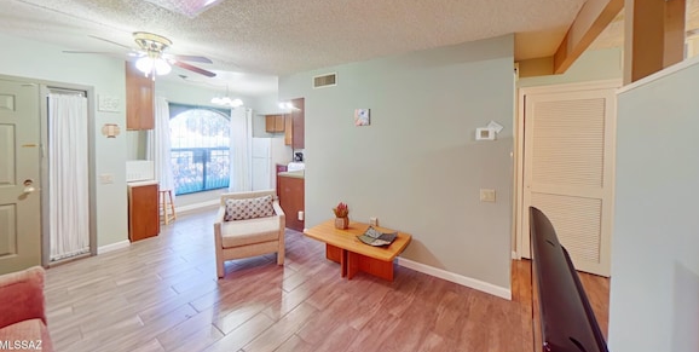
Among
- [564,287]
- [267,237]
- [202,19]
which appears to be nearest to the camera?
[564,287]

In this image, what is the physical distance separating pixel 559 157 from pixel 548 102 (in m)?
0.62

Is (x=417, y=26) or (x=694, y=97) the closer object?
(x=694, y=97)

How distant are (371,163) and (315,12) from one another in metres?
1.72

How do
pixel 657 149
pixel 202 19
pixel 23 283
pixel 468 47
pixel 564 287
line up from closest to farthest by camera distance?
pixel 564 287, pixel 657 149, pixel 23 283, pixel 202 19, pixel 468 47

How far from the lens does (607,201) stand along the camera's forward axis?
8.80 ft

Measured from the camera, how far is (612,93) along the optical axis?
8.40 ft

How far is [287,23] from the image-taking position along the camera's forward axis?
214cm

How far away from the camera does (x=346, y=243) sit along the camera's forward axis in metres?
2.72

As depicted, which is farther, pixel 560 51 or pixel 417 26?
pixel 560 51

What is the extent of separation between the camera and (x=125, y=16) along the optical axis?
2.05 metres

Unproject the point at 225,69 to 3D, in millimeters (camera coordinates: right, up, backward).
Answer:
(-1737, 1492, -3606)

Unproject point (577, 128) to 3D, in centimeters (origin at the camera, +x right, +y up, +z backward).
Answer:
(239, 50, -275)

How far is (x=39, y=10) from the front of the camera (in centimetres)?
199

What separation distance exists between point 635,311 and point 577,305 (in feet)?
2.00

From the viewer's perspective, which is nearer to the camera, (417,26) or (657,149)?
(657,149)

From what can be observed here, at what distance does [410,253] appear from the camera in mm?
2994

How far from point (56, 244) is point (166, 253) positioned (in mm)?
1080

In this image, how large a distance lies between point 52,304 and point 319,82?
3.42 metres

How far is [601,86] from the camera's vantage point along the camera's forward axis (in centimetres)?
261

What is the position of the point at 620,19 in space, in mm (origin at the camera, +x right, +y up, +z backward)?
(2138, 1233, -2041)

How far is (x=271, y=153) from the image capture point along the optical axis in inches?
228

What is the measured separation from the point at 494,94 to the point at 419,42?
0.87 meters
